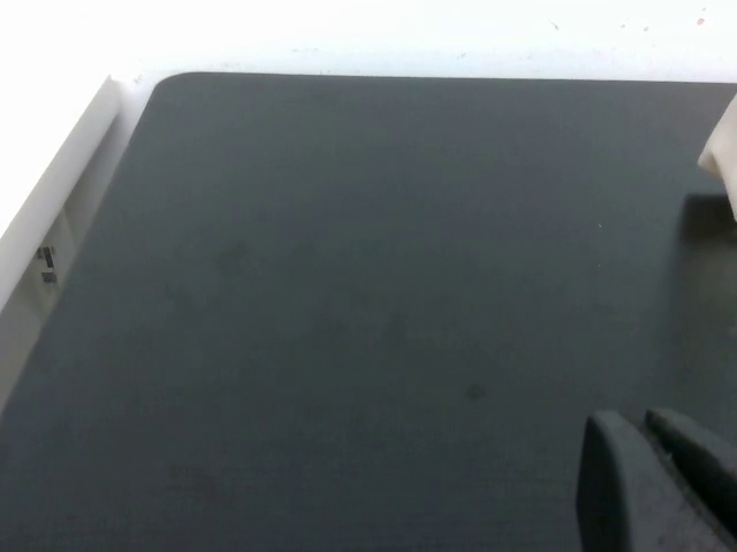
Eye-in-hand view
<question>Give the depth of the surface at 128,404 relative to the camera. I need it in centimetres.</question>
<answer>roughly 32.4 cm</answer>
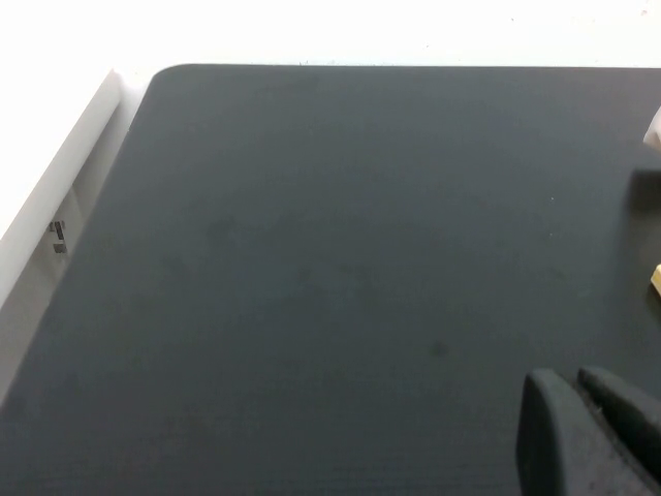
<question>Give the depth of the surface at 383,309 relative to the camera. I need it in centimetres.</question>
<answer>roughly 35.7 cm</answer>
